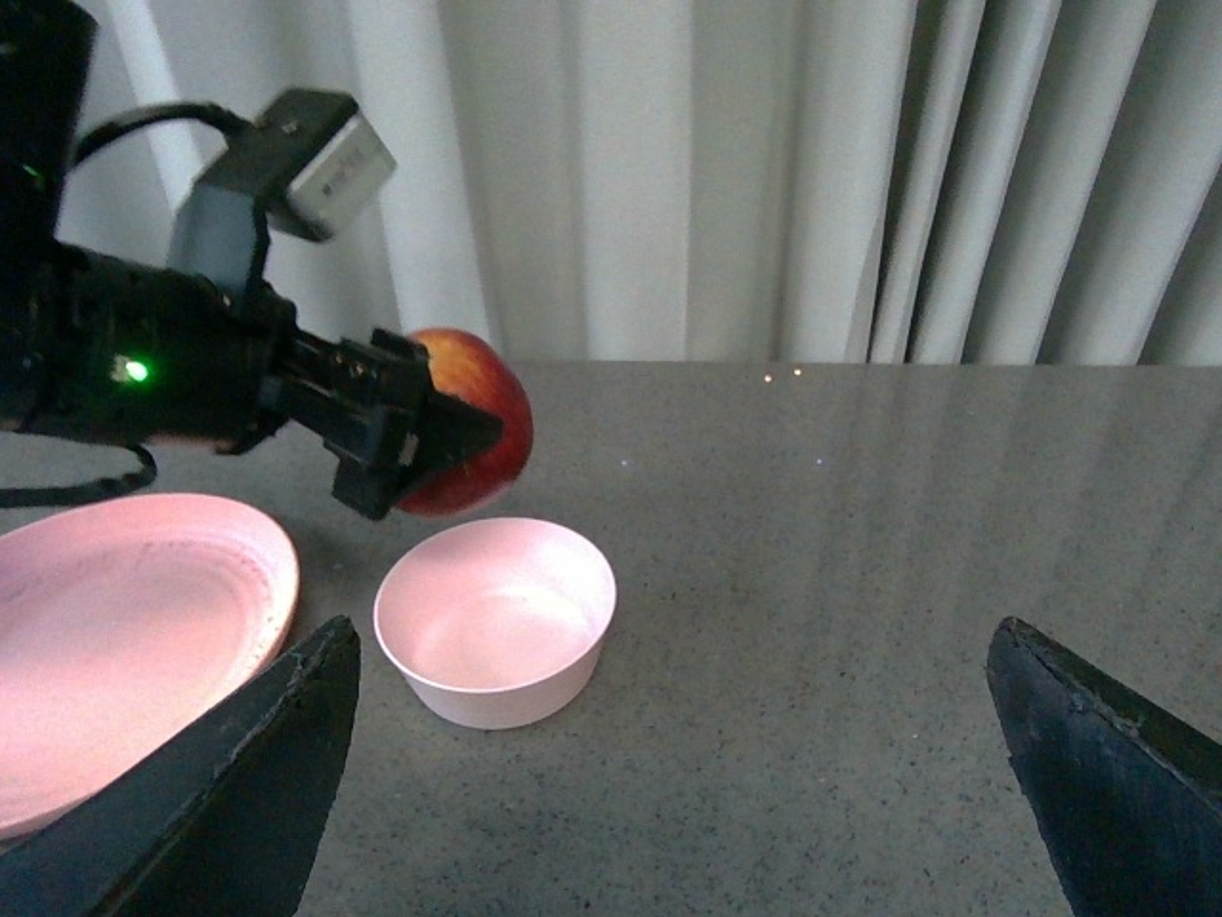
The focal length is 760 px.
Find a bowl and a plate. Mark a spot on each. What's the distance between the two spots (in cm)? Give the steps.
Bowl: pixel (493, 610), depth ≈ 43.5 cm
Plate: pixel (146, 606), depth ≈ 43.8 cm
Offset in the image plane ≈ 20.3 cm
Depth offset = 43.8 - 43.5 = 0.3 cm
Total distance = √(offset in the image plane² + depth offset²) = √(20.3² + 0.3²) = 20.3 cm
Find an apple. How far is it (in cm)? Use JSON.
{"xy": [468, 371], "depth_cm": 33.0}
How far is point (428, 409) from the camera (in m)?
0.289
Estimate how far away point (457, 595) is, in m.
0.433
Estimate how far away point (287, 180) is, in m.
0.242
